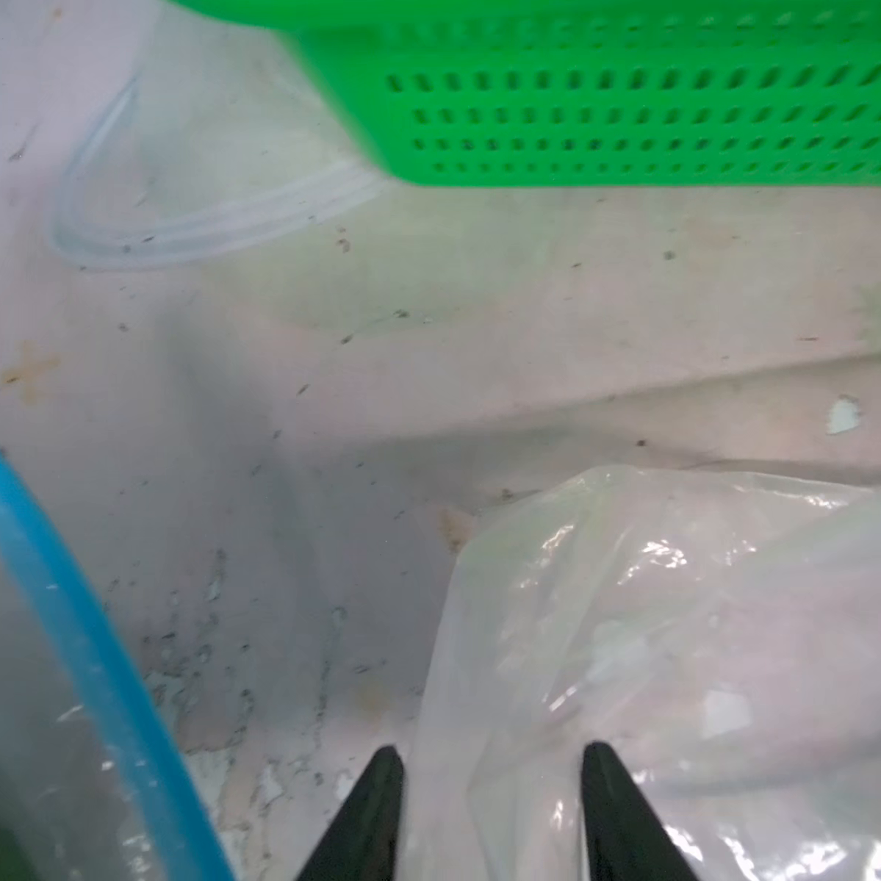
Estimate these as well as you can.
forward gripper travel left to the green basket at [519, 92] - 8.3 centimetres
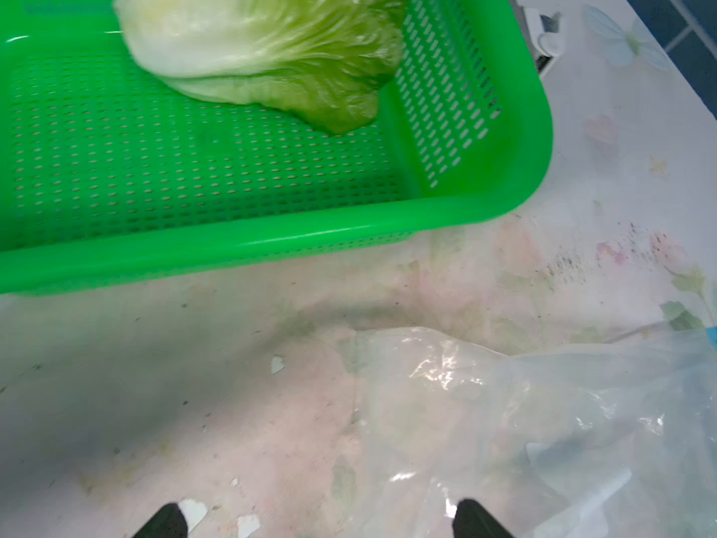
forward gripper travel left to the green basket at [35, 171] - 18.2 centimetres
